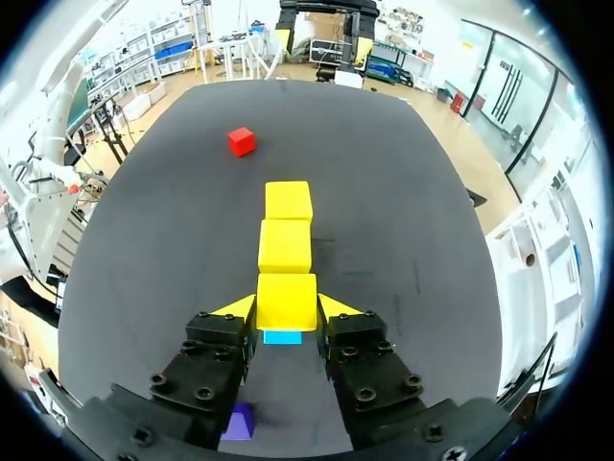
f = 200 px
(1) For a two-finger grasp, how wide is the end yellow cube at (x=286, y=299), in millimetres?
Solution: 34 millimetres.
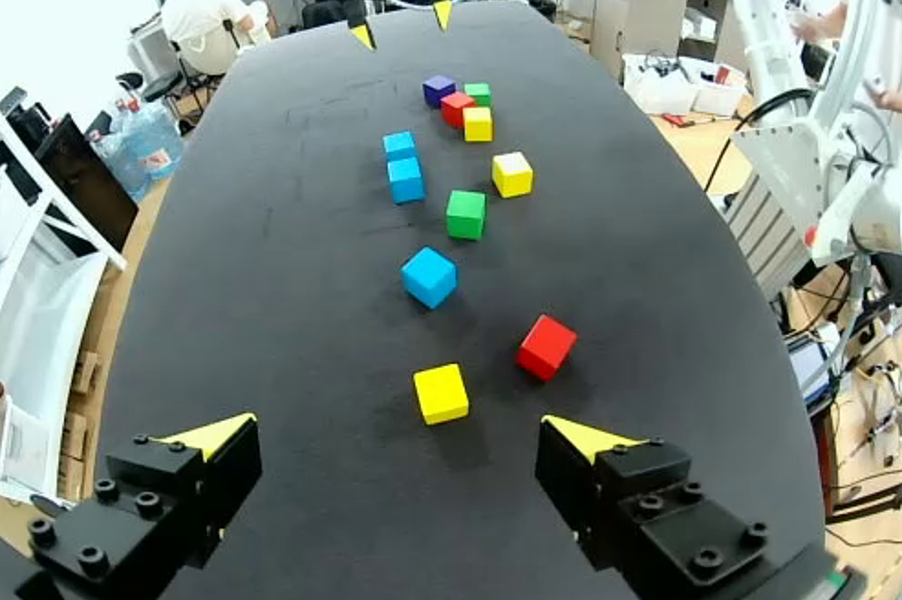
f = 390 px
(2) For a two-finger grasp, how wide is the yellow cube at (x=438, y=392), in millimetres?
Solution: 31 millimetres.
